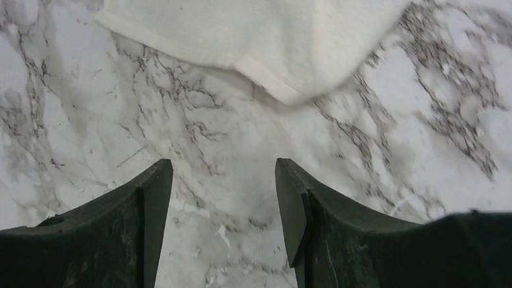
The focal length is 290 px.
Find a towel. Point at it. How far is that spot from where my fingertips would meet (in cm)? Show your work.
Where the fingertips would meet: pixel (224, 164), depth ≈ 14.9 cm
Towel: pixel (284, 23), depth ≈ 24.4 cm
Forward = object depth - fingertip depth = 24.4 - 14.9 = 9.5 cm
Right of the fingertips ≈ 4.6 cm
Down from the fingertips ≈ -10.6 cm
Distance = sqrt(forward^2 + right^2 + down^2) = sqrt(9.5^2 + 4.6^2 + (-10.6)^2) = 15.0 cm
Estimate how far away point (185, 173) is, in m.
0.240
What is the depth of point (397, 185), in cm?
22.5
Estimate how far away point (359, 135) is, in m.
0.232
